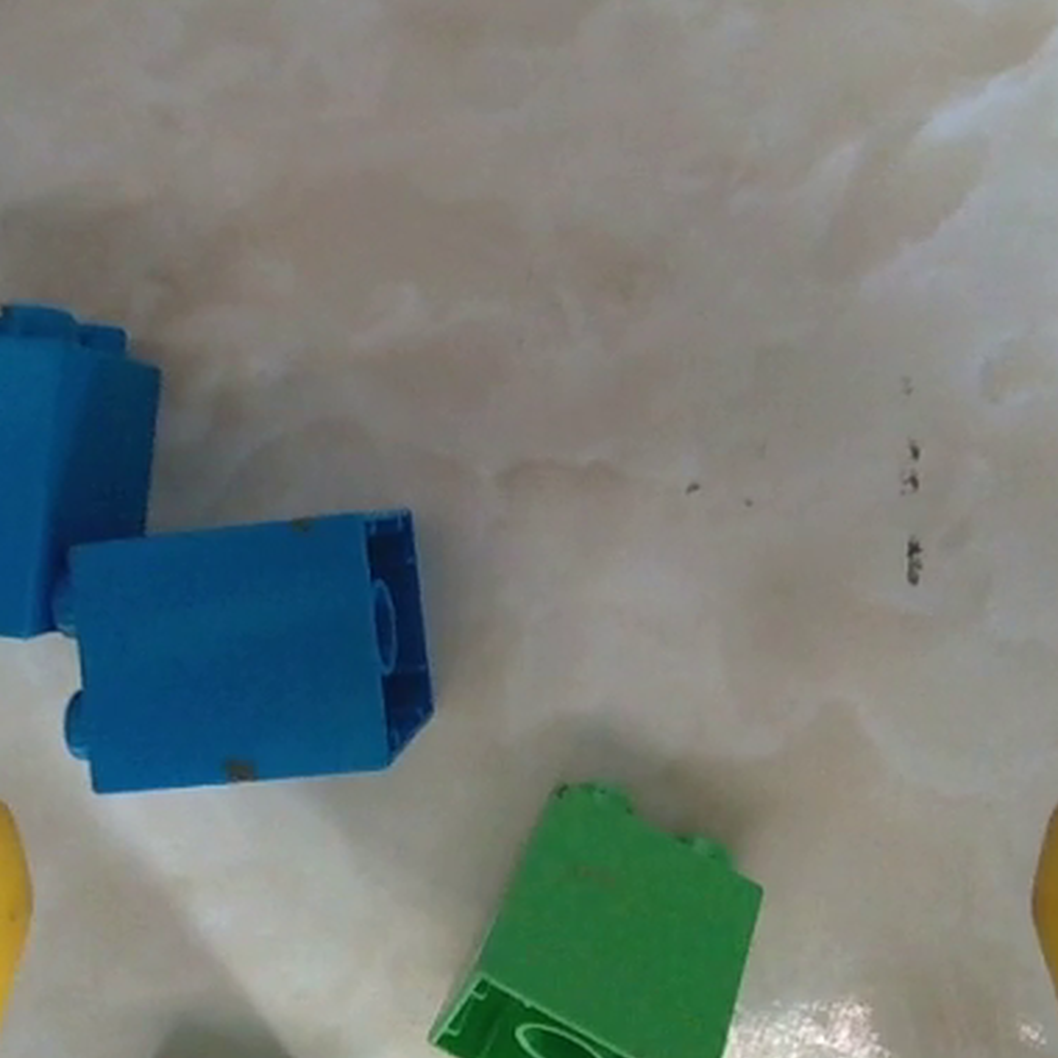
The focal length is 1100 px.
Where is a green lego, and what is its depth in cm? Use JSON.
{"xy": [602, 948], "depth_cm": 13.7}
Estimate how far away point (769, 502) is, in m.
0.161
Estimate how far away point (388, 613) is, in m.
0.150
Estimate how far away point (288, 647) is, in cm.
13.4
